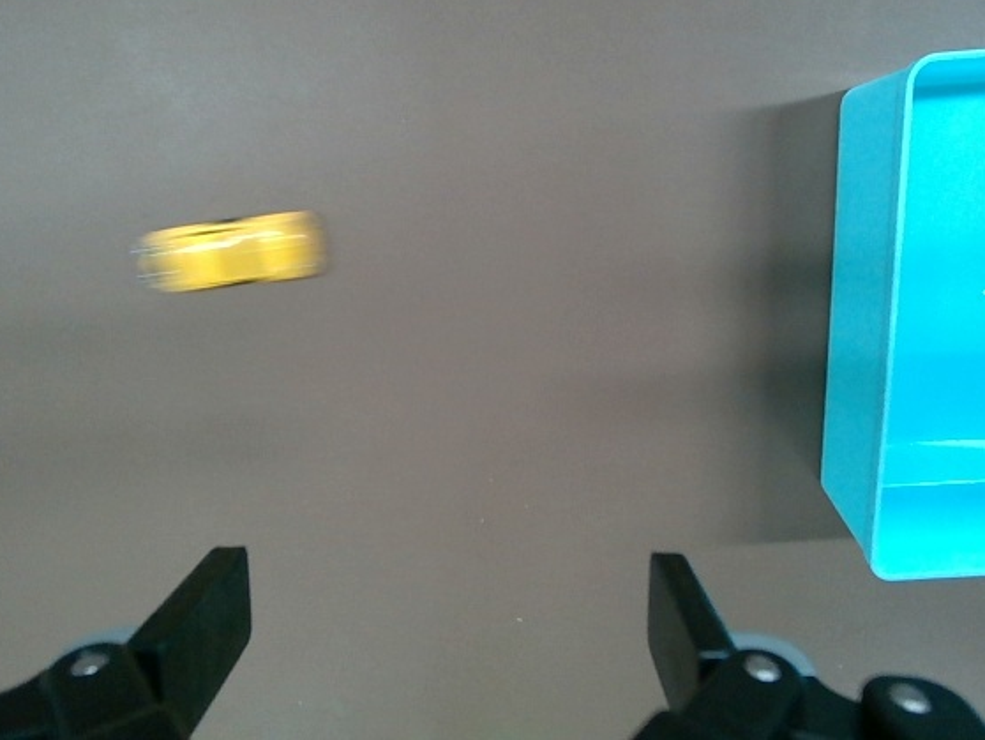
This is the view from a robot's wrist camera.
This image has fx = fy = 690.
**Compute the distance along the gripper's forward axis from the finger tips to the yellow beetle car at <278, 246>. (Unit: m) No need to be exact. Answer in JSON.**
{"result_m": 0.34}

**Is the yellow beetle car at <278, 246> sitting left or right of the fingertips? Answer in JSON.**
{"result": "left"}

